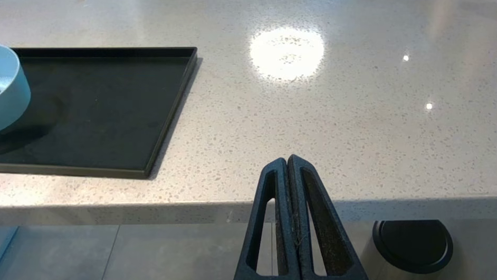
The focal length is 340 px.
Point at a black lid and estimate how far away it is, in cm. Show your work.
Position in the image: (412, 242)
Edges: (376, 247), (452, 246)
Apparent size = √((452 − 376)² + (247 − 246)²) = 76 px
Physical size ≈ 17.9 cm
Distance = focal length × physical size ÷ apparent size = 340 × 17.9 ÷ 76 = 80.1 cm
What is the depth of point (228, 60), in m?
0.47
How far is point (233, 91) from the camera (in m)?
0.43
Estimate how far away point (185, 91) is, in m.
0.43
